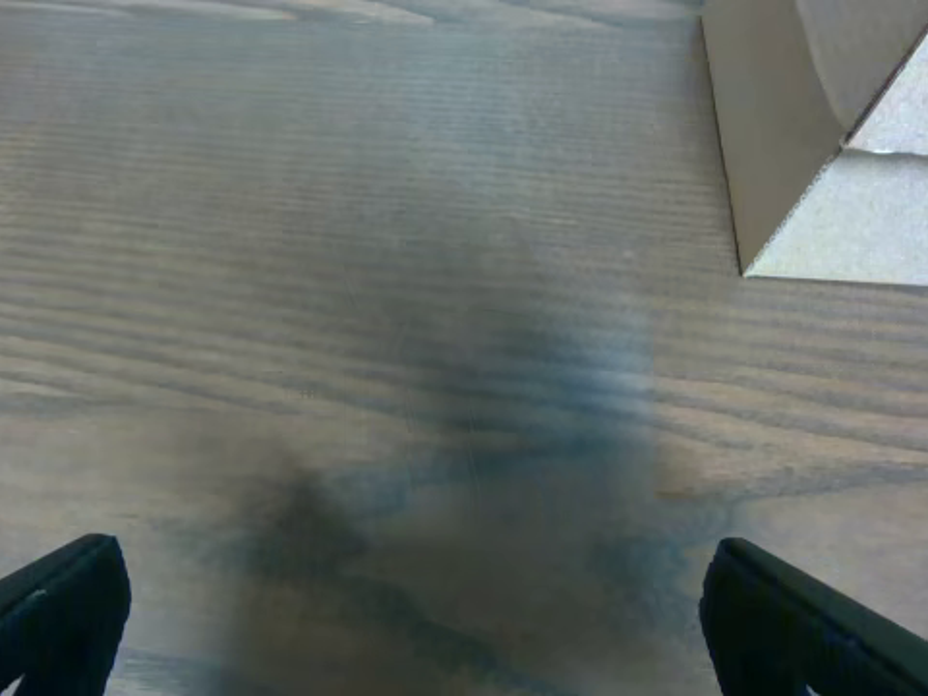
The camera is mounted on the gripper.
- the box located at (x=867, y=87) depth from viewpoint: 5.5 in
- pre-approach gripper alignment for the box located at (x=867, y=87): right by 4.1 in, then up by 2.5 in
